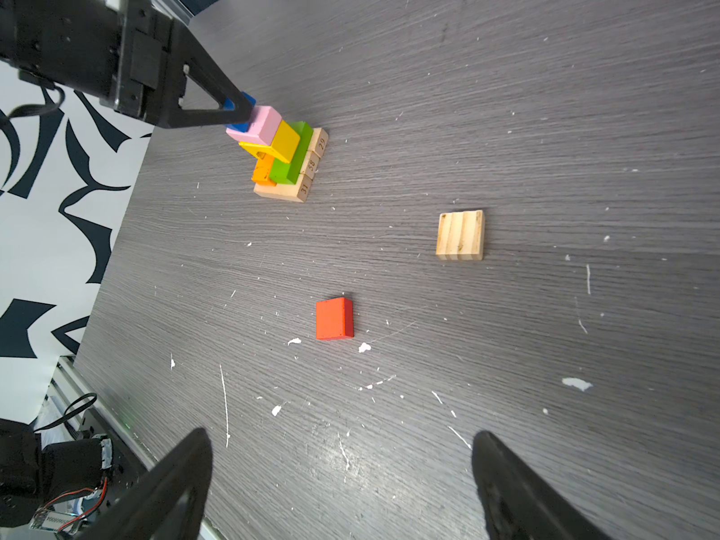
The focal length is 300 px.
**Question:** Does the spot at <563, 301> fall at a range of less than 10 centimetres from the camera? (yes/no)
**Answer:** No.

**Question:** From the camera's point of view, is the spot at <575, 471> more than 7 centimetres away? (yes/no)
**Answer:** Yes.

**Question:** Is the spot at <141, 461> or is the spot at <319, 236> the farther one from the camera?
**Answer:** The spot at <141, 461>.

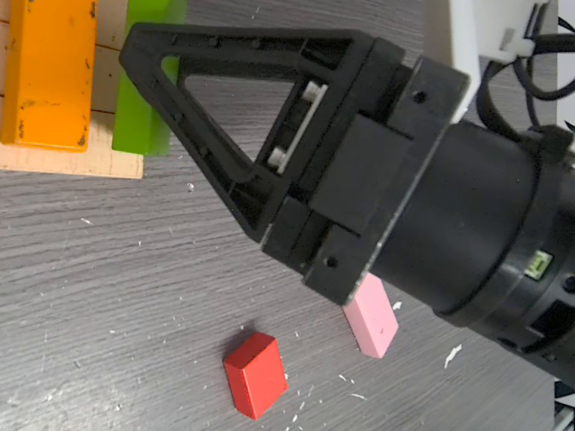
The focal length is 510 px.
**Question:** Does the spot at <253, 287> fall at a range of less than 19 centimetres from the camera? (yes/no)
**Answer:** No.

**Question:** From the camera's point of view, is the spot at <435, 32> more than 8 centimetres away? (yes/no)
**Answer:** Yes.

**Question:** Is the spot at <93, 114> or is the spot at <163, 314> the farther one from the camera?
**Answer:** The spot at <163, 314>.

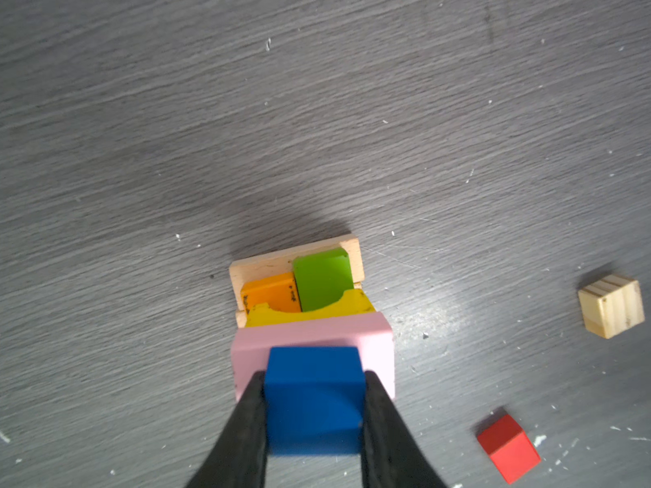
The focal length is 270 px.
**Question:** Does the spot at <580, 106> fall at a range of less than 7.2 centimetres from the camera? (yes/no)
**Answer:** No.

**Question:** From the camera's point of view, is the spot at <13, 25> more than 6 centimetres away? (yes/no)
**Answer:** Yes.

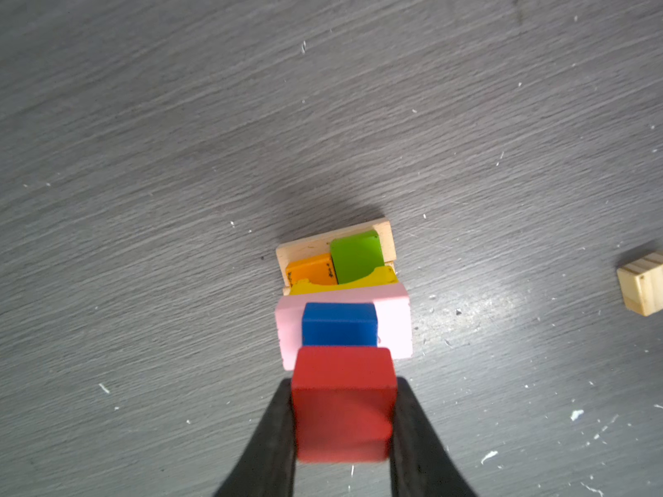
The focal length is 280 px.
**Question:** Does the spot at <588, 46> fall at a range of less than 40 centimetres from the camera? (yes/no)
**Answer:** Yes.

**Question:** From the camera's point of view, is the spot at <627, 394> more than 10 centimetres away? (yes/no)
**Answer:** Yes.

